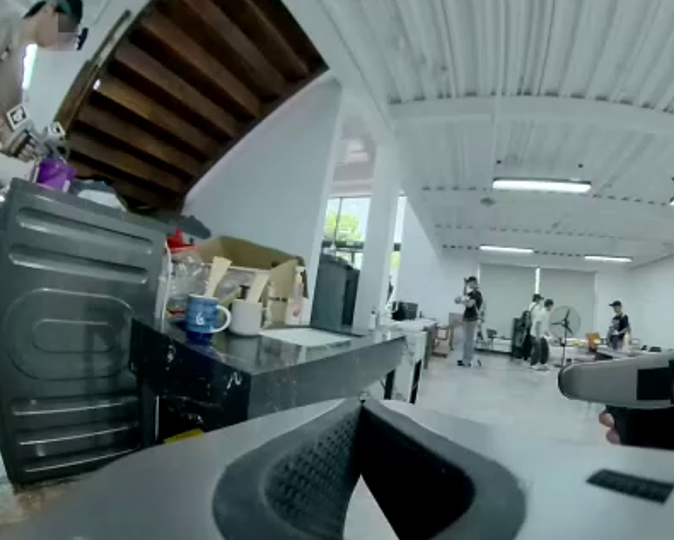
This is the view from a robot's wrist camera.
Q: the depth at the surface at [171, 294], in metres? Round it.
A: Roughly 0.9 m.
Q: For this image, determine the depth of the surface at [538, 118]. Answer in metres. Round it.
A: Roughly 1.7 m.
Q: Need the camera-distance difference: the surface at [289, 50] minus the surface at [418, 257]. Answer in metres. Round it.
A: Roughly -3.6 m.
